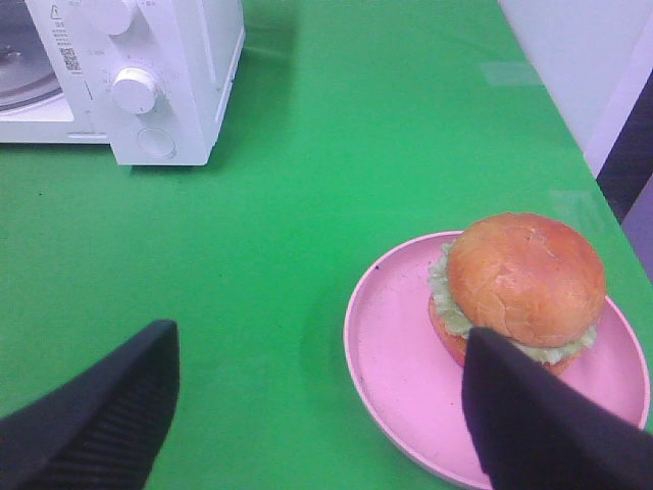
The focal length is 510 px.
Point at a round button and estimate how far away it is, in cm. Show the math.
Pixel: (155, 142)
Edges: (139, 142), (173, 142)
Span in pixels = 173 − 139 = 34 px
Real span ≈ 3.3 cm
Distance = focal length × real span ÷ span in pixels = 510 × 3.3 ÷ 34 = 49.5 cm
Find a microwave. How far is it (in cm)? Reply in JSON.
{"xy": [133, 76], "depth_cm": 43.4}
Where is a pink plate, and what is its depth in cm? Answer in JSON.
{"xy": [406, 378], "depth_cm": 37.2}
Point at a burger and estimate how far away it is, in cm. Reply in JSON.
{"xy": [522, 276], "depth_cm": 31.9}
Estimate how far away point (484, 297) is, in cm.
32.6
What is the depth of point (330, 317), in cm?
41.1
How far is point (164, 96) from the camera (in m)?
0.459
